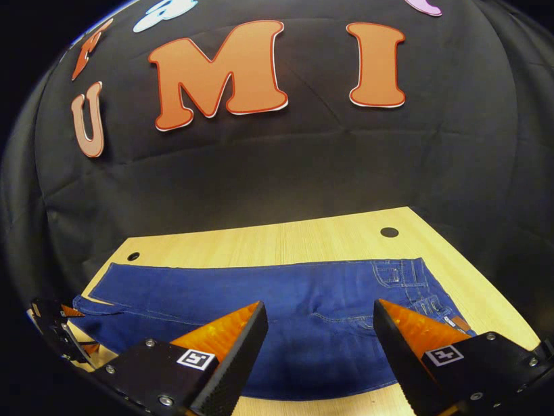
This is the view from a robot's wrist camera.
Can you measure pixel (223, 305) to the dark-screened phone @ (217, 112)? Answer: Not found.
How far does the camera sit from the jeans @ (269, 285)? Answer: Roughly 41.2 cm.
